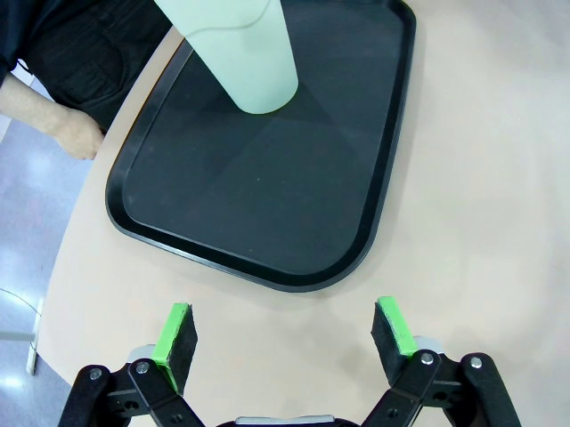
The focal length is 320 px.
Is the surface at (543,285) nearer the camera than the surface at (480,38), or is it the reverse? The surface at (543,285).
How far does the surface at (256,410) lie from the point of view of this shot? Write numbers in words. Twenty-two centimetres.
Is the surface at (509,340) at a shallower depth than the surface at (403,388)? No.
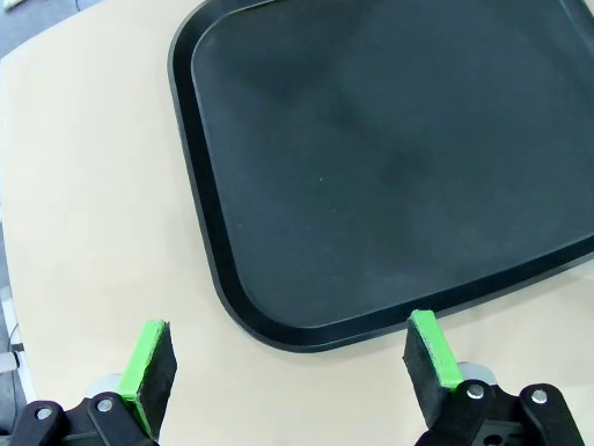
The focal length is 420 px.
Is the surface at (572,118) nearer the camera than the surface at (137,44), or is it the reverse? The surface at (572,118).
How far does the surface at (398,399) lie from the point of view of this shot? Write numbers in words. Twenty-five centimetres.
